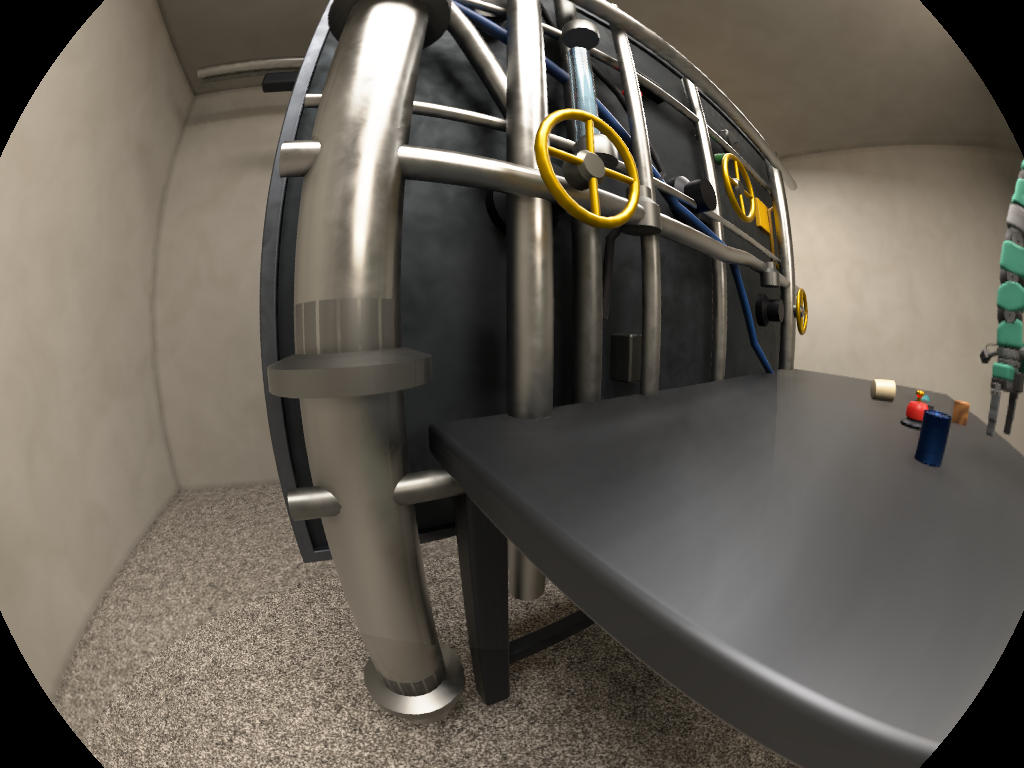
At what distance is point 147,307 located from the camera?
1269 mm

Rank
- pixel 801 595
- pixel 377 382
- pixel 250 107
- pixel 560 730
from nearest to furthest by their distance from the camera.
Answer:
pixel 801 595 → pixel 377 382 → pixel 560 730 → pixel 250 107

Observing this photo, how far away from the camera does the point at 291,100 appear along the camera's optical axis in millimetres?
405

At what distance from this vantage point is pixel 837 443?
37.9 cm

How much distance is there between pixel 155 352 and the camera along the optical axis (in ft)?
4.564

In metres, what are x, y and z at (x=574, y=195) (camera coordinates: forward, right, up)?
(0.566, 0.119, 0.358)

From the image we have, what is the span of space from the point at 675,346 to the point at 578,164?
77.6cm

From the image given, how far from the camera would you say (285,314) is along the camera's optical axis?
20.38 inches

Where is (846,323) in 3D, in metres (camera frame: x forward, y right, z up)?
(2.090, 3.253, 0.588)

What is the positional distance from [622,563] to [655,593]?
0.039 meters

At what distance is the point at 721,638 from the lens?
0.127 m

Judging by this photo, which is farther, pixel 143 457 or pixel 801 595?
pixel 143 457

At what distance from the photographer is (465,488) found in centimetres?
43.4

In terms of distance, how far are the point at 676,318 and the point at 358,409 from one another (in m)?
1.030

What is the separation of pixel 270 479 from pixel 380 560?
218.3 cm

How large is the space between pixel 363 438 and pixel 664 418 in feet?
1.723

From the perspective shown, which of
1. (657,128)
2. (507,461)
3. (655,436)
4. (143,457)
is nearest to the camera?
(507,461)

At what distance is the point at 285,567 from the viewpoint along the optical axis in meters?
1.157

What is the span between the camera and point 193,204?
1359mm

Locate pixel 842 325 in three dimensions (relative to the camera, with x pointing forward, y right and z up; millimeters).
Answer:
(2133, 3231, 572)

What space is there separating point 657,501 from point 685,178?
117.8 centimetres

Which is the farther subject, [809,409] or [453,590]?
[453,590]

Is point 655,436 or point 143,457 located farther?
point 143,457
